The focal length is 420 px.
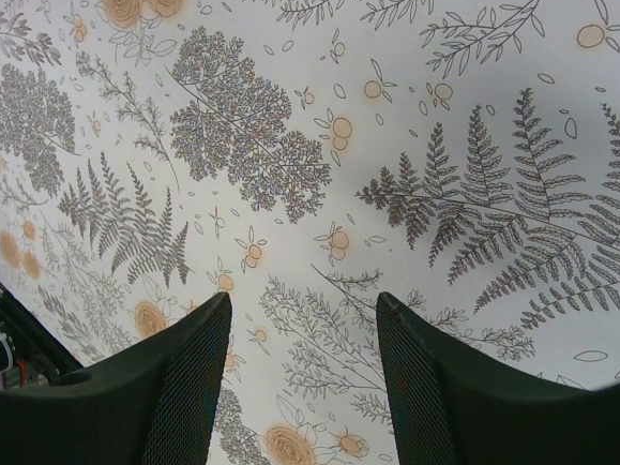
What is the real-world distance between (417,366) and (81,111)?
325 mm

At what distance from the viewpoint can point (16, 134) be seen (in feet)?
1.23

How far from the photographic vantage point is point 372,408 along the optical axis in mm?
248

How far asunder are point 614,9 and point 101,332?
41.5 centimetres

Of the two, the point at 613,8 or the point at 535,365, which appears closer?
the point at 613,8

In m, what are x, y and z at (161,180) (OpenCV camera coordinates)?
(-0.104, -0.036, 0.294)

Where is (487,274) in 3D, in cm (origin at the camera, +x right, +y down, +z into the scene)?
(8.4, 2.0, 19.8)

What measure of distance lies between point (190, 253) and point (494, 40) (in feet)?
0.73

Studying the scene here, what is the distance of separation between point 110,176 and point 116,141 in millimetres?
29

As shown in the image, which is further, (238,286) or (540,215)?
(238,286)

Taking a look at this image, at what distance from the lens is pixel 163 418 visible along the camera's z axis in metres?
0.08

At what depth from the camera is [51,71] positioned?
32.8 cm

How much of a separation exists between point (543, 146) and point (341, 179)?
9.5 cm

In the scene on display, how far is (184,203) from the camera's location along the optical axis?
0.29 meters

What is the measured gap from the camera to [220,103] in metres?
0.25

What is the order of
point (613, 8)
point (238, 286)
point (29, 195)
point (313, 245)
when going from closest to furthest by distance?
1. point (613, 8)
2. point (313, 245)
3. point (238, 286)
4. point (29, 195)

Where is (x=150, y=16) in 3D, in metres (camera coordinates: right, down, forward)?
(-0.100, -0.135, 0.265)

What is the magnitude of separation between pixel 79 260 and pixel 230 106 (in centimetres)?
22.2

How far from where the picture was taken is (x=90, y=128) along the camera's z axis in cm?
32.0

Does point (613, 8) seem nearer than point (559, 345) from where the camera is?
Yes

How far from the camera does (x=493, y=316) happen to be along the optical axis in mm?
200

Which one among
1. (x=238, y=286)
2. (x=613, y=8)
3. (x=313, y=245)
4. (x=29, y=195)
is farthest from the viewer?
(x=29, y=195)

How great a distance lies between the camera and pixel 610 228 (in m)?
0.17
